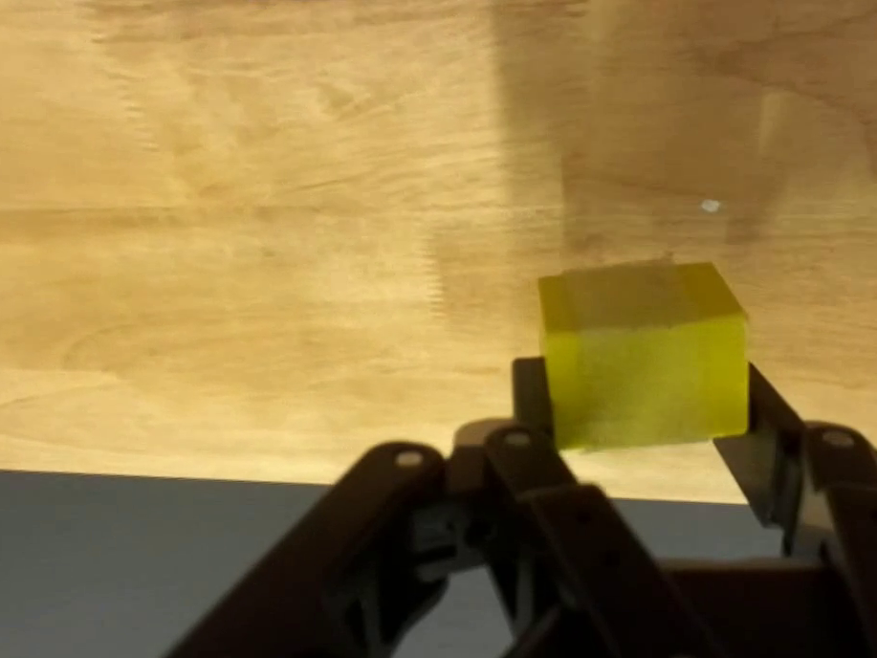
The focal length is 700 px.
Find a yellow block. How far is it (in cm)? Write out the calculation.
Location: (653, 383)
Opposite edges: (545, 361), (746, 348)
Apparent size = sqrt((746 - 545)^2 + (361 - 348)^2) = 201 px
Real size ≈ 4.1 cm
Depth = focal length * real size / apparent size = 700 * 4.1 / 201 = 14.3 cm
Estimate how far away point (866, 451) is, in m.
0.122
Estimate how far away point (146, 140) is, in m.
0.214
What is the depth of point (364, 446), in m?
0.303
